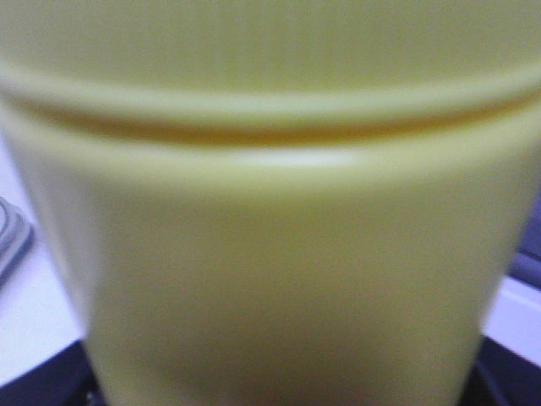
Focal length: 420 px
* **closer to camera (point (19, 100) vs point (89, 322)):** point (89, 322)
* **point (19, 16) or point (193, 247) in front:** point (193, 247)
* **nearer item, point (181, 371) vs point (140, 213):** point (181, 371)
* **point (524, 102) camera range (m):** 0.285
* **distance point (19, 16) to point (181, 371) (m):** 0.222
* **point (89, 322) ↔ point (193, 247) distance (m):** 0.045
* **real distance point (524, 102) to point (140, 213) (m):** 0.261
